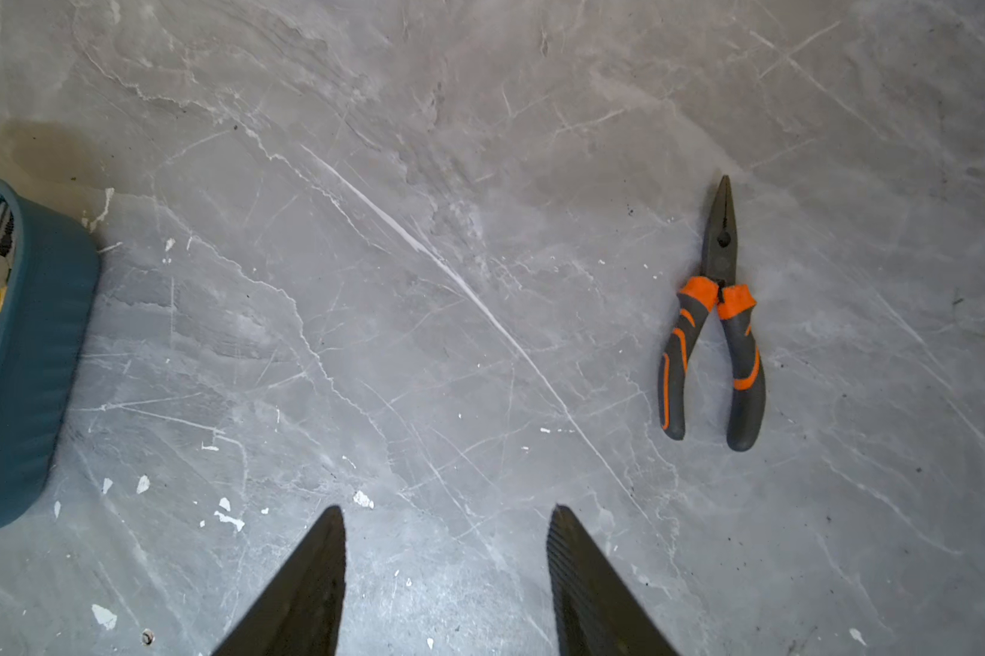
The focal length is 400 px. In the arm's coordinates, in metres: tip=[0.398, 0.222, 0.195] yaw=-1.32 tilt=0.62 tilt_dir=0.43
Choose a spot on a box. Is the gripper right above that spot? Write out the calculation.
Box: at (32, 342)
Where the gripper would land: (472, 420)
Offset right in the picture ≈ -0.292 m
Offset up in the picture ≈ 0.046 m
Picture right, in the arm's axes = (cos(yaw), sin(yaw)) = (cos(-1.32), sin(-1.32)) = (0.248, -0.969)
Picture up, in the arm's axes = (-sin(yaw), cos(yaw)) = (0.969, 0.248)
Move = offset right · picture right + offset up · picture up = -0.292 · (0.248, -0.969) + 0.046 · (0.969, 0.248) = (-0.028, 0.294) m
New position = tip + move = (0.398, 0.222) + (-0.028, 0.294) = (0.370, 0.516) m
Length of the move = √((-0.028)² + 0.294²) = 0.295 m
Lined up (within 0.02 m)? 0.295 ≥ 0.02, so no
